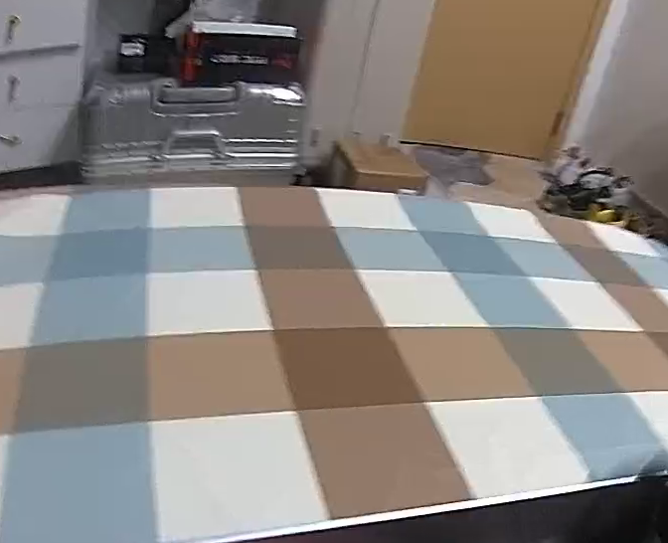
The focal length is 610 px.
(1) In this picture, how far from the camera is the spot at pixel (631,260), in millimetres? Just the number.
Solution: 508
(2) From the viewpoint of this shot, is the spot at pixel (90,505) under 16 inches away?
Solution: Yes.
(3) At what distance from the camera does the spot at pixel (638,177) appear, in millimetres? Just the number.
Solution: 2086
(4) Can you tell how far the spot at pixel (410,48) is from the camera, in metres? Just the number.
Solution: 1.518
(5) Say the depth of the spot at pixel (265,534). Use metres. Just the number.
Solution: 0.134
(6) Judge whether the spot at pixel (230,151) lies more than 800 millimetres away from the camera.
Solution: Yes.
